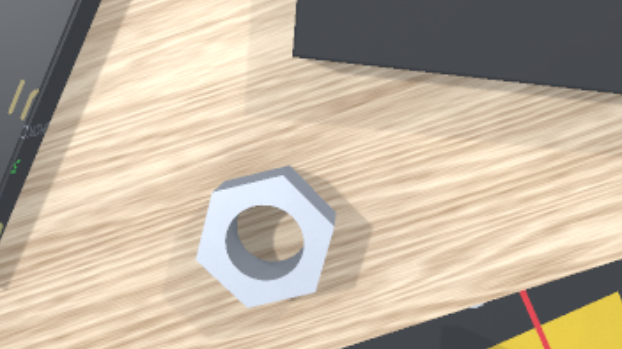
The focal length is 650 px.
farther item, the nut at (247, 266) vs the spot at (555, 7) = nut at (247, 266)
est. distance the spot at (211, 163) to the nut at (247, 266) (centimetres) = 3.6
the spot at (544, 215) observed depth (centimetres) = 21.5
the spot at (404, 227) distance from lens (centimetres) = 21.9
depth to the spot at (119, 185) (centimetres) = 22.3
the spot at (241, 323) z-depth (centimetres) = 22.9
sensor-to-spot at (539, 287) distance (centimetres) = 22.0
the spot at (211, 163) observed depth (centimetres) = 22.0
